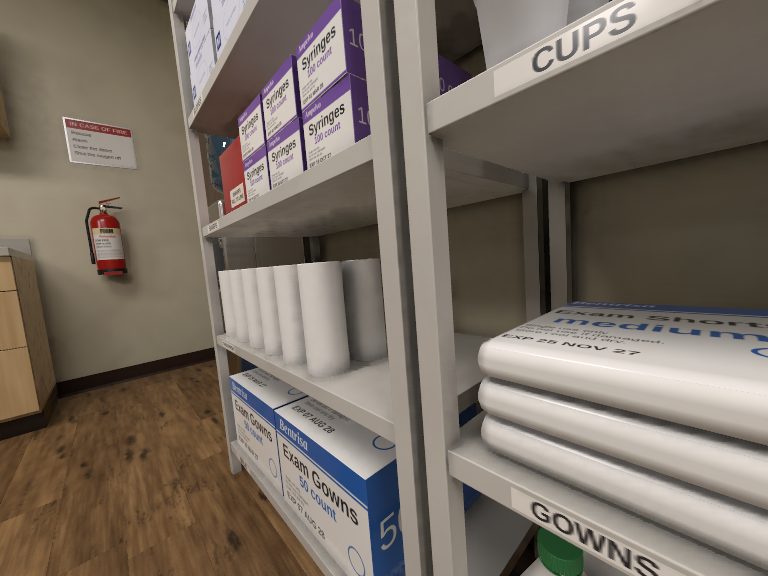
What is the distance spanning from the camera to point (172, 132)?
2.30 m

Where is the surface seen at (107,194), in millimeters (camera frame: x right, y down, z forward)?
(-1874, -634, 2060)

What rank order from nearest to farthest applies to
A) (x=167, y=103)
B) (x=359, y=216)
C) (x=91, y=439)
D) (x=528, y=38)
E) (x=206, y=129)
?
(x=528, y=38) → (x=359, y=216) → (x=206, y=129) → (x=91, y=439) → (x=167, y=103)

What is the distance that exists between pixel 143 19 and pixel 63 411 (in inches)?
104.62

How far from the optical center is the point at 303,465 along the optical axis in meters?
0.67

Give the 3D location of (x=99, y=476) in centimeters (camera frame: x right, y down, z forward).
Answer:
(-104.6, 69.3, 111.8)

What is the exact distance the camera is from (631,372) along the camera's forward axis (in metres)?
0.22

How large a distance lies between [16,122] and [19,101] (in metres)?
0.13

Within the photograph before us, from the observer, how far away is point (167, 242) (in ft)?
7.51

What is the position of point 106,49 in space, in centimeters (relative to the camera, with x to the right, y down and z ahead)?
(-186.7, -160.4, 204.5)

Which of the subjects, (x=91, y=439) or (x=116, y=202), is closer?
(x=91, y=439)

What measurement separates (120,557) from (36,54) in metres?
2.75

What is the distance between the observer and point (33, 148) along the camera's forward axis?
183.5 centimetres

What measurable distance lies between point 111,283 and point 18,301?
687mm

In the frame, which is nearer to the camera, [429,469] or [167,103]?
[429,469]

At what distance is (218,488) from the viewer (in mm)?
1008

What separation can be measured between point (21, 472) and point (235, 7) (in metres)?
1.79

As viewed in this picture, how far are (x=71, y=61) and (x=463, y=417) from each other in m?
3.05

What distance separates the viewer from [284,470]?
754 mm

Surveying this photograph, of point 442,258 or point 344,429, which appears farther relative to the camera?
point 344,429

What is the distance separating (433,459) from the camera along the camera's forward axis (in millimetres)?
341

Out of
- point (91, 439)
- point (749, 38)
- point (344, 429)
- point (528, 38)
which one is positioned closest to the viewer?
point (749, 38)

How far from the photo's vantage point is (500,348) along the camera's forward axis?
298 millimetres
